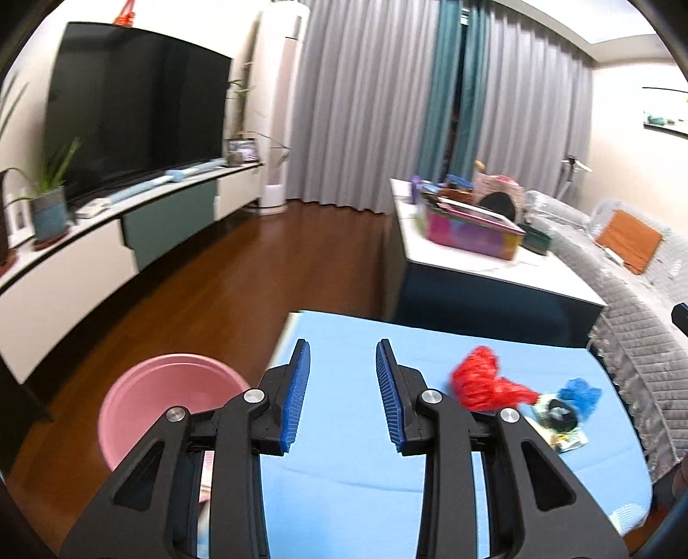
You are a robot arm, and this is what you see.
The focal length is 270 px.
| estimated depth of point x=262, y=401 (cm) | 7 |
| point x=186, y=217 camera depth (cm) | 95 |
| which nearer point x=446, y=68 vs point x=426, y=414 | point x=426, y=414 |
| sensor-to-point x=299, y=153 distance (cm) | 210 |
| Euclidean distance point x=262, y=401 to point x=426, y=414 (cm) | 5 |
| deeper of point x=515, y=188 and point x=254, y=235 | point x=254, y=235 |
